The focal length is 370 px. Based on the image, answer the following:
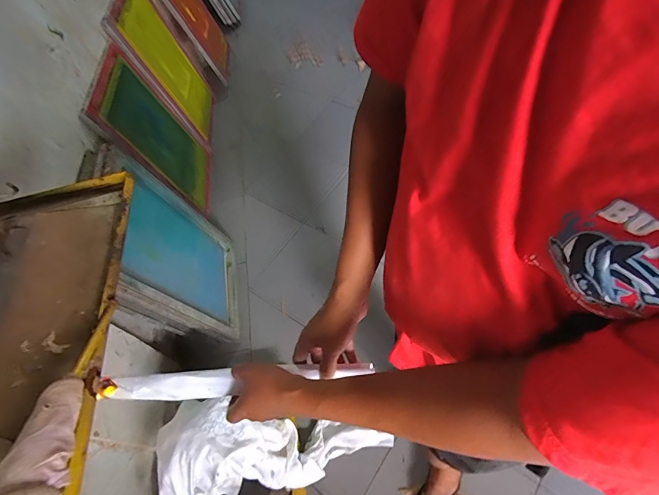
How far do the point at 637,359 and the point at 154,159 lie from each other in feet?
5.563

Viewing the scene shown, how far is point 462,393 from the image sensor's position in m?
0.293

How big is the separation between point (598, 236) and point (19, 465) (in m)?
0.430

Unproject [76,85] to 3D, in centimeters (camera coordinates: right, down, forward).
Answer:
(-82.5, -52.7, 119.5)

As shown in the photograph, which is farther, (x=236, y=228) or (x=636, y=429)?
(x=236, y=228)

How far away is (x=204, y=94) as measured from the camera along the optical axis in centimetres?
209.3

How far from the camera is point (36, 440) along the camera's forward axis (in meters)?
0.307

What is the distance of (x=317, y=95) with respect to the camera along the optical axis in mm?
2187

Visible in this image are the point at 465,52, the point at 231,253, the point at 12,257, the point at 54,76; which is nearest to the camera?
the point at 465,52

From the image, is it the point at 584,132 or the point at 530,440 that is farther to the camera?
the point at 530,440

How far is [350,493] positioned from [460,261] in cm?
111.3

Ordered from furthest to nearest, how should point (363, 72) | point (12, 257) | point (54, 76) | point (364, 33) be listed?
1. point (363, 72)
2. point (54, 76)
3. point (12, 257)
4. point (364, 33)

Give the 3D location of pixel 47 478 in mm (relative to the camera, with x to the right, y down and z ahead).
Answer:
(-228, 186, 295)

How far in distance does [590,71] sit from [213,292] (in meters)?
1.457

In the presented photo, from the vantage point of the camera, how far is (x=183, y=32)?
215.4 cm

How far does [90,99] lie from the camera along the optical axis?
118.7 centimetres

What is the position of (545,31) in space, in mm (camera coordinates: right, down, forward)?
(101, -101, 171)

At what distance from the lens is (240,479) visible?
860 mm

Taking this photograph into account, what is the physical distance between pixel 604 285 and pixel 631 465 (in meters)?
0.106

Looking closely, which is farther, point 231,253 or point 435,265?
point 231,253

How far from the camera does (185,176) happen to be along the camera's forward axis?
1.761 metres

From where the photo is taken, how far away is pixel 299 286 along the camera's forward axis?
160.7cm

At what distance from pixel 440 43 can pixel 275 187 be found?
1645mm
